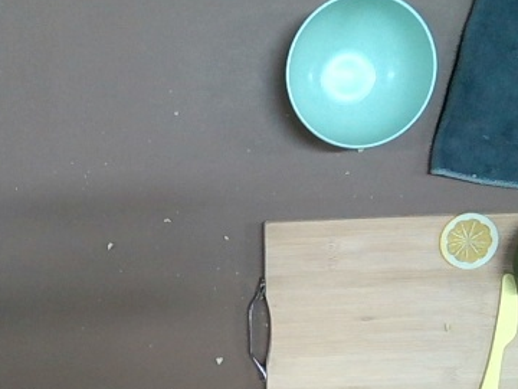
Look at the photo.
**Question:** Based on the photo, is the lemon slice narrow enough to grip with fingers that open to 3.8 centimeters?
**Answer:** No.

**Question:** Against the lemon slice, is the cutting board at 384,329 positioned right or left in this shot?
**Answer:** left

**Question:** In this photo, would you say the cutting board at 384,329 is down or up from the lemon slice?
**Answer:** down

